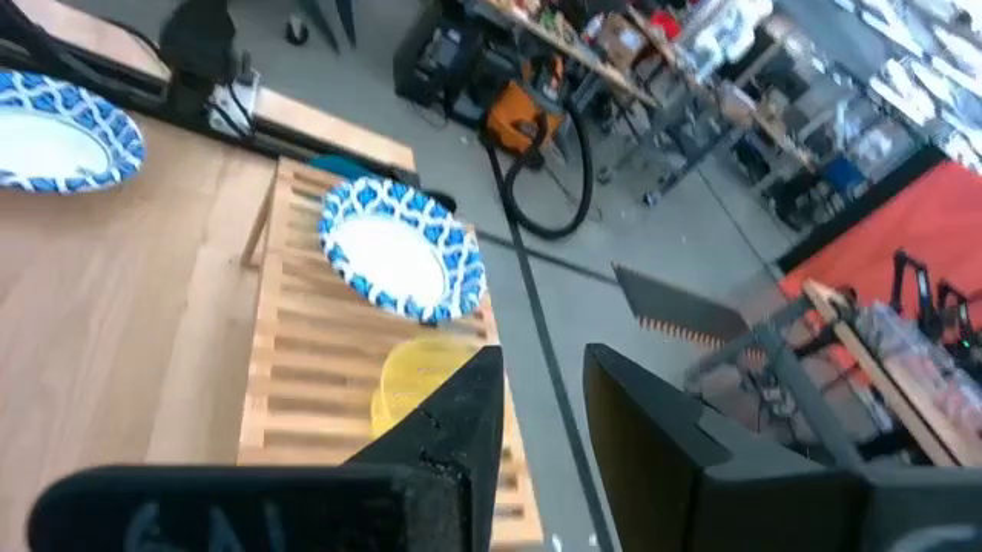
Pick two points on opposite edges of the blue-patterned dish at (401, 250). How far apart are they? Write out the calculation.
Physical size ~ 18.1 cm
Opposite edges: (328, 194), (475, 308)
Apparent size = sqrt((475 - 328)**2 + (308 - 194)**2) = 186 px
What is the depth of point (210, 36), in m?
0.640
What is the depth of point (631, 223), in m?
3.796
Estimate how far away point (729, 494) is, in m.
0.052
